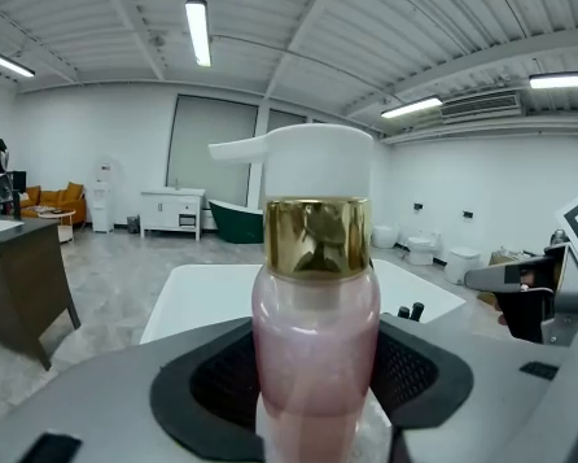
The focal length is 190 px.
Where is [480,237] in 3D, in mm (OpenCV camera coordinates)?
(3135, 141, 2346)

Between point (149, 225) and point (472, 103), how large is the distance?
17.258ft

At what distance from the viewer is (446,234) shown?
9.762 feet

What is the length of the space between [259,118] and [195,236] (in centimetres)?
251.7

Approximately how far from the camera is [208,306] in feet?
2.558

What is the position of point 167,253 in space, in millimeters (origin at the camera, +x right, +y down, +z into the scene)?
(-1646, 304, 2480)

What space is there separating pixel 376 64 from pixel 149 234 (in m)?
4.387

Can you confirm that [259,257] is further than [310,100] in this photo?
No

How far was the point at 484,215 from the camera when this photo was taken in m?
2.275

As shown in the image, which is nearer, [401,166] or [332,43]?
[332,43]

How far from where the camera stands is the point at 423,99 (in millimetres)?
2026

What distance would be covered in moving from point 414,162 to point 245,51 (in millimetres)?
3908

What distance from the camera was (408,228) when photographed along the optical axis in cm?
384.3

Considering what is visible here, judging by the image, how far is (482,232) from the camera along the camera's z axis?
2.304 m

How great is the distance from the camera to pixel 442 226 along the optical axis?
10.043 ft

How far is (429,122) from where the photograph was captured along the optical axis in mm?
2865

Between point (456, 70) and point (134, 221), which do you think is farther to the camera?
point (134, 221)
